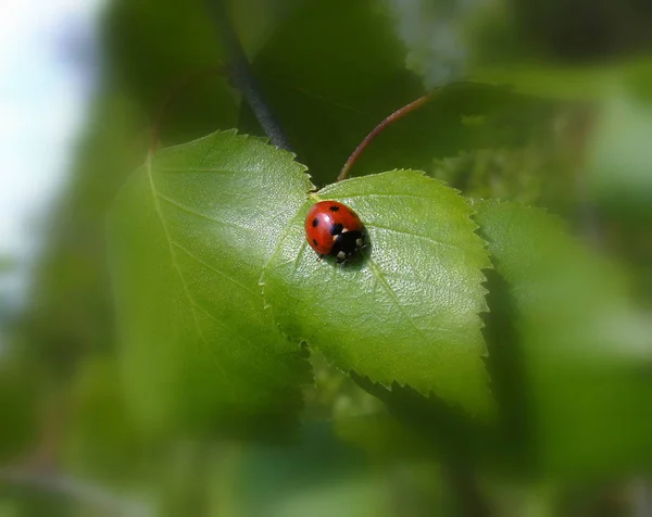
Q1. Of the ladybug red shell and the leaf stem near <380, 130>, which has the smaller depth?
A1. the ladybug red shell

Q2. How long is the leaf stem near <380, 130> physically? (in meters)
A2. roughly 0.016 m

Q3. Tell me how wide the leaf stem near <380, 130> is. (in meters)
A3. roughly 0.001 m

